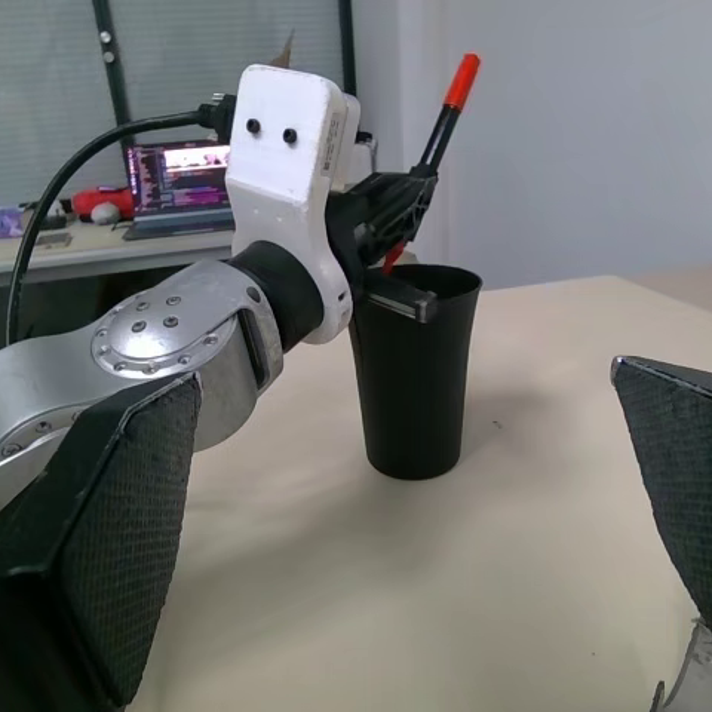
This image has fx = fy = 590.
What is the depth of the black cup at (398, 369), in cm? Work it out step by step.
Real span ~ 6.4 cm
Opposite edges: (355, 364), (466, 378)
Apparent span = sqrt((466 - 355)**2 + (378 - 364)**2) = 112 px
Depth = focal length * real span / apparent span = 590 * 6.4 / 112 = 33.7 cm
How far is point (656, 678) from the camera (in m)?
0.22
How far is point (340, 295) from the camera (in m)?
0.24
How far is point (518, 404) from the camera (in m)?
0.42
